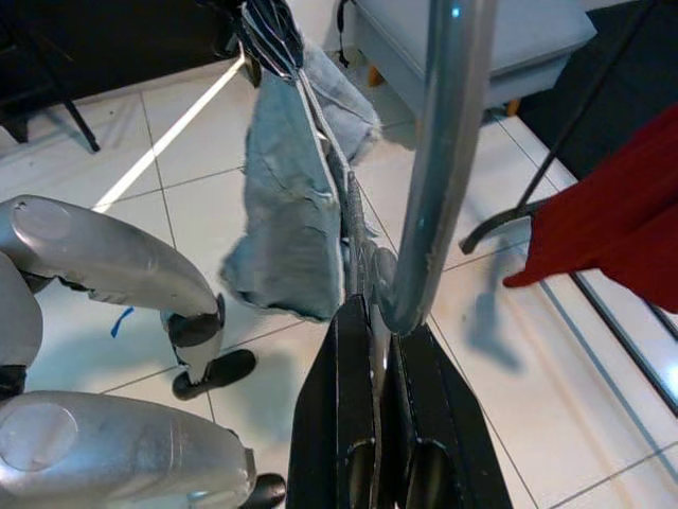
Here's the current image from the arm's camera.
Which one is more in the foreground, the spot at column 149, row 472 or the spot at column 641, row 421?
spot at column 149, row 472

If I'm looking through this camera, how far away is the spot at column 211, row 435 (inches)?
17.6

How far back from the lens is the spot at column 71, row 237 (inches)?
16.5

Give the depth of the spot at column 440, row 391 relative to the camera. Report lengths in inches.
2.8

